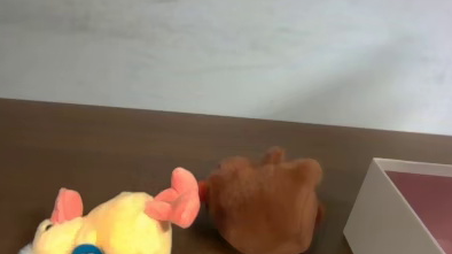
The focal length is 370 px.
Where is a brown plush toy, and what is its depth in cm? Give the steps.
Location: (259, 197)
Edges: (211, 218), (315, 194)
Apparent size = sqrt((315 - 211)^2 + (218 - 194)^2) = 107 px
Physical size: about 9.7 cm
Distance = focal length * physical size / apparent size = 370 * 9.7 / 107 = 33.5 cm
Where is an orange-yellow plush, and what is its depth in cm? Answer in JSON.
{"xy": [111, 243], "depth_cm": 28.2}
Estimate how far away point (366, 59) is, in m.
0.593
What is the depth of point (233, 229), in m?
0.337
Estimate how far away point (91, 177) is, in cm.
44.2
